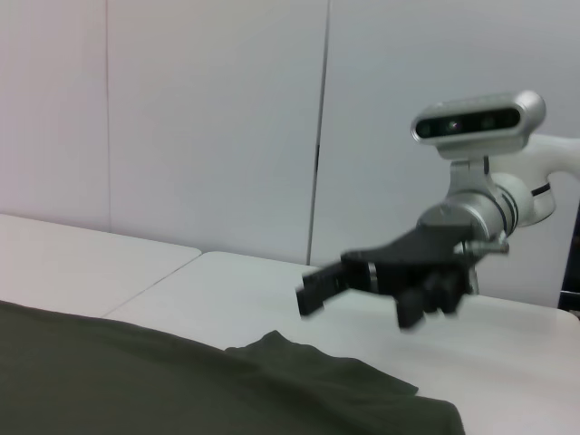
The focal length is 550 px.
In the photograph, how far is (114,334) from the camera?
0.627m

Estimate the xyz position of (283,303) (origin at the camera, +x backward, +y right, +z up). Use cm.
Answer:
(-76.3, -0.1, -11.4)

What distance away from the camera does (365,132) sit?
2.828 feet

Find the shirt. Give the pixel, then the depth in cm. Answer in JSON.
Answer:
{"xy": [182, 381], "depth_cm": 54.2}

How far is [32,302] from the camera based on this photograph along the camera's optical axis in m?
0.713

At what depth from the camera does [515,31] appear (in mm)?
774

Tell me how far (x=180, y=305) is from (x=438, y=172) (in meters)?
0.431

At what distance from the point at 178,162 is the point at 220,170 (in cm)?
8.0

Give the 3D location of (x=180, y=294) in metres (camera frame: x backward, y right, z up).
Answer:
(-0.771, -0.143, -0.102)

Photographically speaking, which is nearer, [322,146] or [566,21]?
[566,21]

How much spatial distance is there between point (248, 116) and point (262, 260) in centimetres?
24.2

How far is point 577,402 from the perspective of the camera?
1.861 ft

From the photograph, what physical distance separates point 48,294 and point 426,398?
499 mm

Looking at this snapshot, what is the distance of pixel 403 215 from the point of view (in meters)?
0.875

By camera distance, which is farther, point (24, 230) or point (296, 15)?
point (24, 230)

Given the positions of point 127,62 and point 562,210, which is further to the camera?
point 127,62

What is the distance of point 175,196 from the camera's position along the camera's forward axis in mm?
981

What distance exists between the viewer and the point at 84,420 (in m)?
0.481
